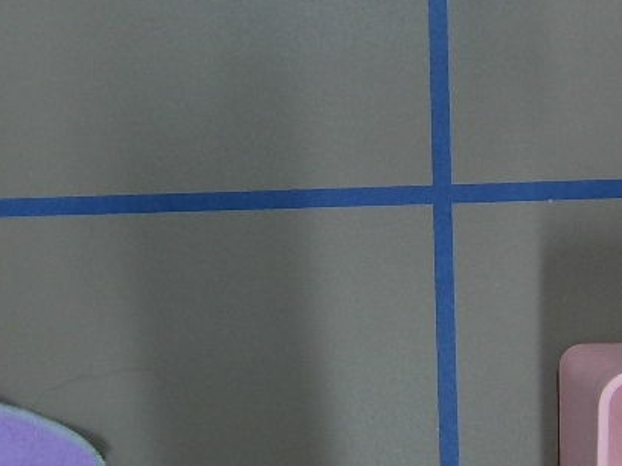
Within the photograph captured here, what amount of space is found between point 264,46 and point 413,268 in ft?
0.47

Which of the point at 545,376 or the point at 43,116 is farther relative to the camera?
the point at 43,116

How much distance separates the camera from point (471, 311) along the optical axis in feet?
1.22

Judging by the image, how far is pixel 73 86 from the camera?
0.39 meters

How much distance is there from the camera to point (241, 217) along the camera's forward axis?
1.255 feet

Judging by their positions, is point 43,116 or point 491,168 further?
point 43,116

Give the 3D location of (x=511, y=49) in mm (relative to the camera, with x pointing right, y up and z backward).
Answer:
(106, 97, -364)

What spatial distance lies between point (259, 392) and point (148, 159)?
0.458 feet

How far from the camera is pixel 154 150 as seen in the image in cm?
38.6

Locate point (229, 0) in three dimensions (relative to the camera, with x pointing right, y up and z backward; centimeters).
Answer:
(-4.4, 12.6, -37.9)

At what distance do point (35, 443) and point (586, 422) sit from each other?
0.29 metres

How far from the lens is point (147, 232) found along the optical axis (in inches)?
15.29

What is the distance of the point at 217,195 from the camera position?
0.38 m

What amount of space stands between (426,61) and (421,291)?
4.83 inches

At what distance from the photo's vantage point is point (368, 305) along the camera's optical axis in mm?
377

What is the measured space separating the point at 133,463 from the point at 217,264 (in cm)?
11.8

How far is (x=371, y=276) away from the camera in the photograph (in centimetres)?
37.6

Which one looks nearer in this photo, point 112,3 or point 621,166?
point 621,166

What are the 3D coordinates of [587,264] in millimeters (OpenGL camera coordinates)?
(145, -17, -364)

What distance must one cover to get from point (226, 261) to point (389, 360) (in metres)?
0.10

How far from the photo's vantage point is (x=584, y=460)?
29.5 cm
